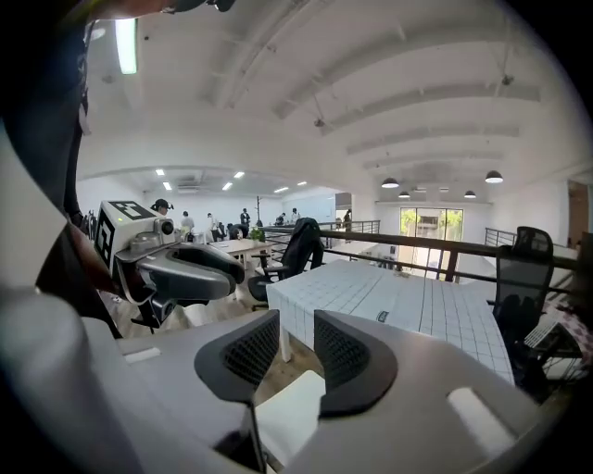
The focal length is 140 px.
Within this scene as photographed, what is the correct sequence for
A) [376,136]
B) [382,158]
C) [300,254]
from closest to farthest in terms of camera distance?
[300,254]
[376,136]
[382,158]

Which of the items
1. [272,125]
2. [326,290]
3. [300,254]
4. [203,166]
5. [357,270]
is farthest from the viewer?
[272,125]

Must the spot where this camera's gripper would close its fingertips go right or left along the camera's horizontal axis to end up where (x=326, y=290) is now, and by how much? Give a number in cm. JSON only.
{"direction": "right", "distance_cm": 17.6}

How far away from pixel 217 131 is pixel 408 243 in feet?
10.097

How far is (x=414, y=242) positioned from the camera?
88.5cm

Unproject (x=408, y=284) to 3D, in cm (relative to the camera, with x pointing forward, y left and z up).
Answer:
(70.7, -68.3, -27.9)

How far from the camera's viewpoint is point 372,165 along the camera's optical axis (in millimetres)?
3968

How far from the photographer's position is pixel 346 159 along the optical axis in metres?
3.864

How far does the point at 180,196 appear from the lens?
4.307 metres

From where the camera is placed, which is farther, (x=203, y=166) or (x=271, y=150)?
(x=271, y=150)

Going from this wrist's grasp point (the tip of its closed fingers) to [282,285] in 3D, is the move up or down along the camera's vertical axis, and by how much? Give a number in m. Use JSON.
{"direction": "down", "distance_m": 0.236}

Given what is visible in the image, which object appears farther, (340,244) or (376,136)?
(340,244)

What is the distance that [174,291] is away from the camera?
0.309 ft

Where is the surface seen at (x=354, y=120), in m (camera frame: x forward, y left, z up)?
(2.346, -1.229, 2.553)

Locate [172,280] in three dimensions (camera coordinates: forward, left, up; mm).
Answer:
(93, 105, -35)

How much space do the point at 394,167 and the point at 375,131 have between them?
1698 millimetres

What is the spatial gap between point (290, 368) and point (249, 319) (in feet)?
4.186

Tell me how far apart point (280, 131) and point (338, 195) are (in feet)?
10.476

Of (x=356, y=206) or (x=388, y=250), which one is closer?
(x=356, y=206)

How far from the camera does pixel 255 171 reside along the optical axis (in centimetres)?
254.1

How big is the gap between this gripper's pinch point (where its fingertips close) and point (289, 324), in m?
0.764

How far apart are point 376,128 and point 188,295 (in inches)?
157.97

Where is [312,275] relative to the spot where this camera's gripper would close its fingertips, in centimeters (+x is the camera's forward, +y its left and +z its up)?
(87.4, -11.8, -20.6)

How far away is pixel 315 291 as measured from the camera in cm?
76.6

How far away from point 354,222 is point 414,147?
118.59 inches

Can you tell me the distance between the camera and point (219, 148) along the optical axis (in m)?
1.995

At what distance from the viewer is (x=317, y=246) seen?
1416 millimetres
